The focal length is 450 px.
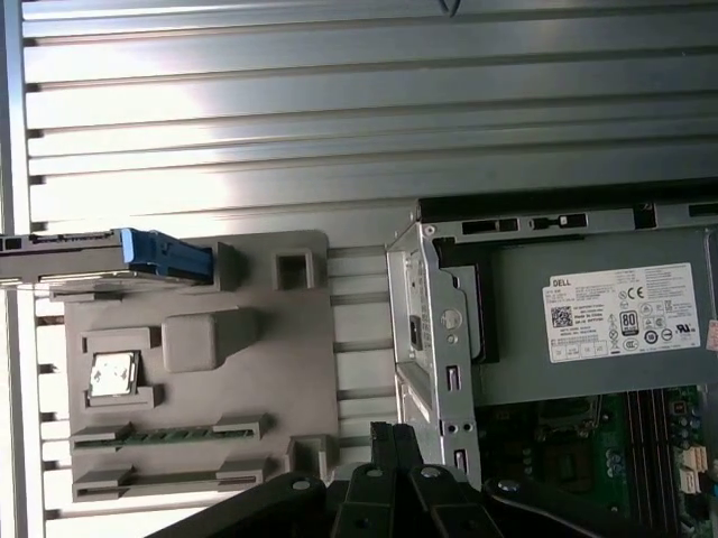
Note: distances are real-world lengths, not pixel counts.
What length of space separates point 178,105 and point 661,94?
0.423 metres

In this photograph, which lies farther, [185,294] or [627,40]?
[627,40]

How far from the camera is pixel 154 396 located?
1.152 feet

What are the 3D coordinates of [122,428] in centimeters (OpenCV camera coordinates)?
(-18.7, 12.2, 34.9)

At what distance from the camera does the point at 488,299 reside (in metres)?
0.207

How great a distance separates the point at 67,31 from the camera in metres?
0.377

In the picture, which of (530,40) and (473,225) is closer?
(473,225)

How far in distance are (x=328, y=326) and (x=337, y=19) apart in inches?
10.48

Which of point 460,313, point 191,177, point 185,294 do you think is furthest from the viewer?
point 191,177

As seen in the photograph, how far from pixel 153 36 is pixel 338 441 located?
380 millimetres

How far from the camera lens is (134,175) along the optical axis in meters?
0.375

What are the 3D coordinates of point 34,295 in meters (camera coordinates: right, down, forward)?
(-0.273, 0.017, 0.369)

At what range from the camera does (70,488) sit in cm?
36.4

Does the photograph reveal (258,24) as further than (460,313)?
Yes

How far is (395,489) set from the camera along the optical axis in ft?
0.350

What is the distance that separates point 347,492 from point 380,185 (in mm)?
300

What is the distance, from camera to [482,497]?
0.353 feet

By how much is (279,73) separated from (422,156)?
0.142 m

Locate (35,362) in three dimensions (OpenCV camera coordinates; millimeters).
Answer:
(-271, 73, 367)

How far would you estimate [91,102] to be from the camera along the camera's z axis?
1.233 feet

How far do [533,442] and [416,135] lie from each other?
0.272 m

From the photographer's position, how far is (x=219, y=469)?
359mm

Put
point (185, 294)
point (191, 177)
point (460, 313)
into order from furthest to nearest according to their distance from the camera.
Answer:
point (191, 177) → point (185, 294) → point (460, 313)
